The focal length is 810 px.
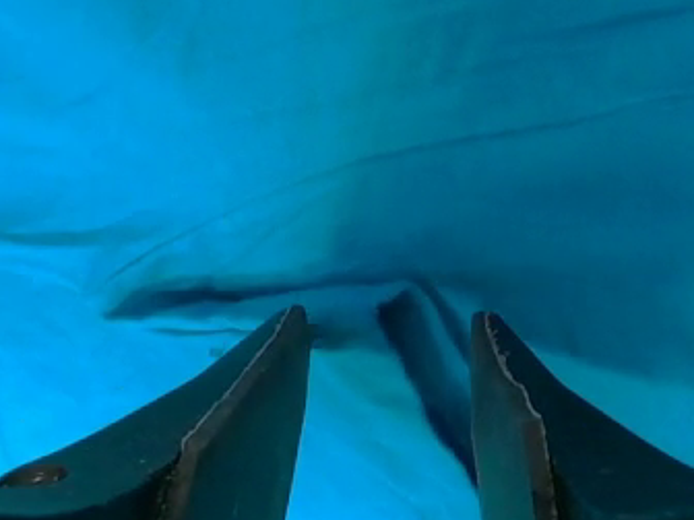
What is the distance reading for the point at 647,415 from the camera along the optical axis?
0.496 ft

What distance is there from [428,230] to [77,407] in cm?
14.3

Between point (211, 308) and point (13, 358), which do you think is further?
point (13, 358)

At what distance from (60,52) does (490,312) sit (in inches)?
3.93

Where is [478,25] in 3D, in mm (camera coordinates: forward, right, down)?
(125, 21, -37)

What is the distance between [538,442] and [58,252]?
15.2 centimetres

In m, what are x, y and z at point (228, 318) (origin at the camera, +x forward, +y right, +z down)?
(0.191, -0.027, 0.014)

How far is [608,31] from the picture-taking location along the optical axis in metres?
0.12

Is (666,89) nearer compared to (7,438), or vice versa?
(666,89)

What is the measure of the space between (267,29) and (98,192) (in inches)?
2.63

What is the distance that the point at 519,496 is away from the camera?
8.5 cm

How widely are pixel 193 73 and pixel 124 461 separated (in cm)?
9.1

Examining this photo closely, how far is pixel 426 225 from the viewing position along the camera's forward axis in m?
0.15

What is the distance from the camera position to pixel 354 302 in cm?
17.2

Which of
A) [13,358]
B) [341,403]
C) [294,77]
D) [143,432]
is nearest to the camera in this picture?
[143,432]

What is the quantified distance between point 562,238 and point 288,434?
0.06 meters

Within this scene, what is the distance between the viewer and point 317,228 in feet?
0.54

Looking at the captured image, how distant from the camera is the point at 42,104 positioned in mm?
178

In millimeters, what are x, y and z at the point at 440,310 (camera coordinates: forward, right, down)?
(163, 19, 10)

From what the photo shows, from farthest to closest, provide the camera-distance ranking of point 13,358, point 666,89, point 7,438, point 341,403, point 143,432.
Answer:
1. point 7,438
2. point 13,358
3. point 341,403
4. point 666,89
5. point 143,432

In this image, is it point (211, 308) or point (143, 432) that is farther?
point (211, 308)

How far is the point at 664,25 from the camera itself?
10.9 cm

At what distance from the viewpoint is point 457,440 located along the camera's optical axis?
182 mm
